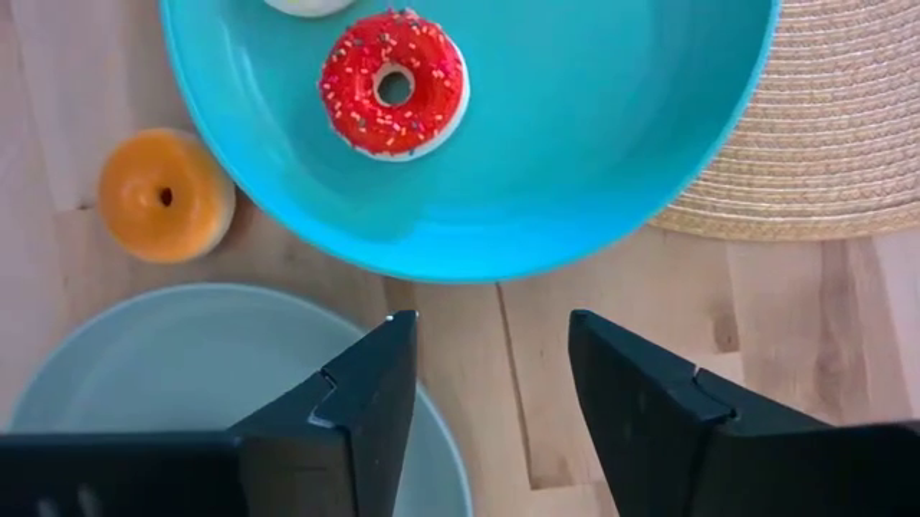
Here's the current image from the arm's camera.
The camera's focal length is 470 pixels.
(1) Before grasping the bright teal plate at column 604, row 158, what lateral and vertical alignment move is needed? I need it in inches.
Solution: right by 1.7 inches / up by 1.2 inches
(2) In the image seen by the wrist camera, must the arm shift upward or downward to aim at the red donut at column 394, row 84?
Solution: up
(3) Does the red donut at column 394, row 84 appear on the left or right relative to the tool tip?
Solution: left
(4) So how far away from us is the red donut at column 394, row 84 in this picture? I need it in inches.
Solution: 6.4 inches
